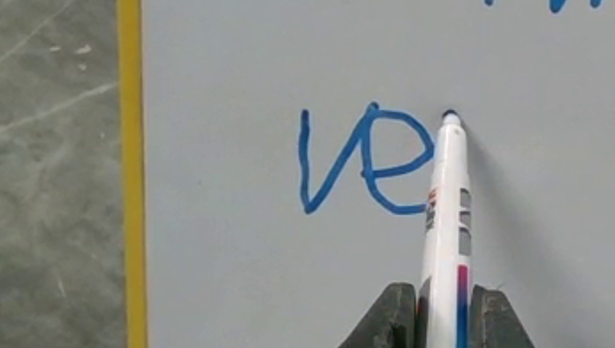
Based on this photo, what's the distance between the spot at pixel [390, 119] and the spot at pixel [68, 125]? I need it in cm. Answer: 21.6
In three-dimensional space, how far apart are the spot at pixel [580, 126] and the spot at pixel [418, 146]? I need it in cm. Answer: 4.5
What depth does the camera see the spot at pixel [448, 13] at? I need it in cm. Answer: 20.0
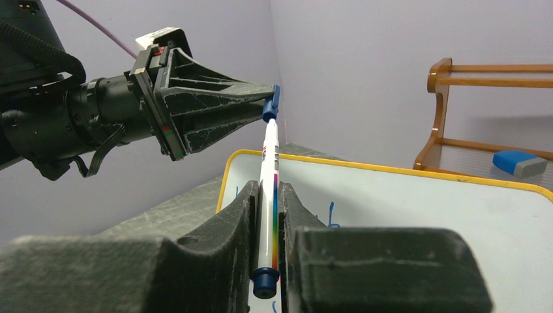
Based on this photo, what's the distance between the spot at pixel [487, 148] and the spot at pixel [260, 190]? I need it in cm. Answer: 50.1
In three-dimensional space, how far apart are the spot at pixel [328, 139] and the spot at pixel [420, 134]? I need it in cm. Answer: 29.0
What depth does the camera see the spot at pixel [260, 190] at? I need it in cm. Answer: 14.0
